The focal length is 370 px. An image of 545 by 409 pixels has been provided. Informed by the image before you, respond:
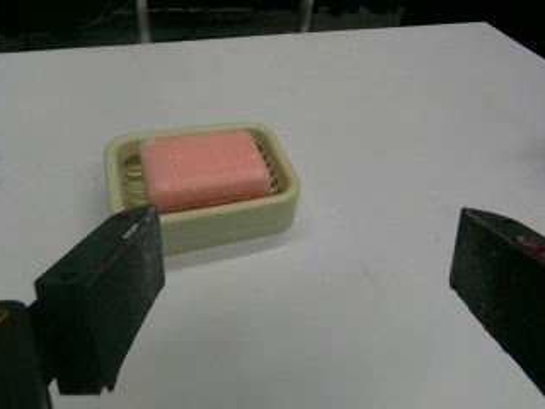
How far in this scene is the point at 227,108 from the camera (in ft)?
1.137

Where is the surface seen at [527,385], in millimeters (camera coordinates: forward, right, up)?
(215, 149, -106)

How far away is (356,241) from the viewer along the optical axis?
10.50 inches

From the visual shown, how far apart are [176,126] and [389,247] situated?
0.201 metres

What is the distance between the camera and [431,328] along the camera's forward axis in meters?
0.230

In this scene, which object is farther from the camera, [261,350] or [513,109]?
[513,109]

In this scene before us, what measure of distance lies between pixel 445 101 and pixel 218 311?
34.9 cm

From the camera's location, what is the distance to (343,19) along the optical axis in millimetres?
2096

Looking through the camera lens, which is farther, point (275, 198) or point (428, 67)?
point (428, 67)

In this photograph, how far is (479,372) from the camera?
21.6cm

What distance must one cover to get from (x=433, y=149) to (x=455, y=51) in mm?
241

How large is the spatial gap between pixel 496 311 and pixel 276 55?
399 mm

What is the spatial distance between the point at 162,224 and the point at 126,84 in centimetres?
19.7

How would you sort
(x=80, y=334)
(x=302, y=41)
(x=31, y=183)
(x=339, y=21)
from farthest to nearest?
(x=339, y=21) > (x=302, y=41) > (x=31, y=183) > (x=80, y=334)

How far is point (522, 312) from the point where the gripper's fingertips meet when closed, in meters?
0.059

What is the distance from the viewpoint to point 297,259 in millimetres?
248

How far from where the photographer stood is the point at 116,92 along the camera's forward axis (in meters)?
0.337

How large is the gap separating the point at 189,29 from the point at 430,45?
1584mm

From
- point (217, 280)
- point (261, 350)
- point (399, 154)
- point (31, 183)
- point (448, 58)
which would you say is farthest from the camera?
point (448, 58)

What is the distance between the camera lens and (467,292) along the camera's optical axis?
0.293 feet

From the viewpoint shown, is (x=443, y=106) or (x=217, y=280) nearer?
(x=217, y=280)

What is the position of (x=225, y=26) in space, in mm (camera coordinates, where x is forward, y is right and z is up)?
(1904, -243, 920)

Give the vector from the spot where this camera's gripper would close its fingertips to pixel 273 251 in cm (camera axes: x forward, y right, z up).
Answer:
(13.7, -0.9, -2.4)

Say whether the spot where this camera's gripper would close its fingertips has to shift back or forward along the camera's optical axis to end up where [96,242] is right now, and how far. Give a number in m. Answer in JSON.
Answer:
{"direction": "back", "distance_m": 0.038}

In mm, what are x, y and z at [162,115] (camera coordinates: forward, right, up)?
(327, -97, 79)

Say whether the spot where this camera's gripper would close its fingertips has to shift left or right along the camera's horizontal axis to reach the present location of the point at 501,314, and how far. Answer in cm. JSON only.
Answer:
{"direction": "right", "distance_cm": 4.0}

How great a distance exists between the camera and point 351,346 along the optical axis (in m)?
0.215
